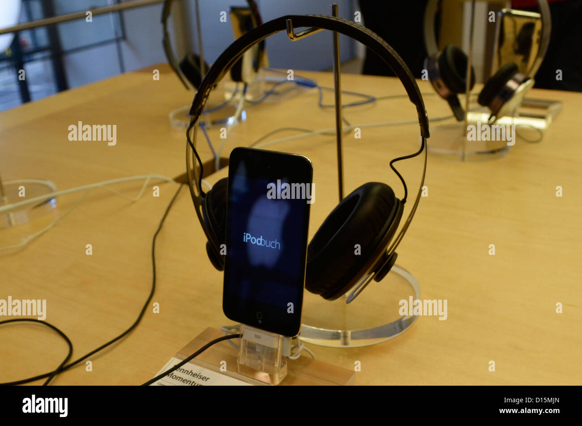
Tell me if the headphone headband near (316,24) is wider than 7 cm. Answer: yes
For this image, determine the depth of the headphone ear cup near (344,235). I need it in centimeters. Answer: 58.1
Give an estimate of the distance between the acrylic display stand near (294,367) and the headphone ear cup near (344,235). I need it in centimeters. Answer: 9.5
